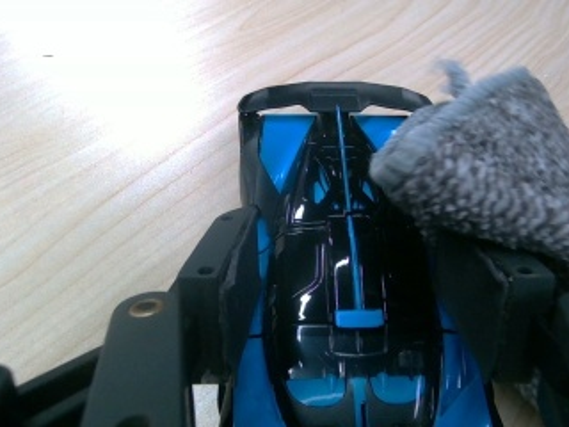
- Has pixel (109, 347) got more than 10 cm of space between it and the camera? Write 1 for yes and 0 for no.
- 0
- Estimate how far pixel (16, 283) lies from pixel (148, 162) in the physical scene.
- 6.2 cm
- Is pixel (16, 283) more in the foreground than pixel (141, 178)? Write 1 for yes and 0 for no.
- 1
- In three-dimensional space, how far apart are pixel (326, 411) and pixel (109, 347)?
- 4.0 cm
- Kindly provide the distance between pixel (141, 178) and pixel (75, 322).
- 5.8 cm
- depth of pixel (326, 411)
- 7.2 cm
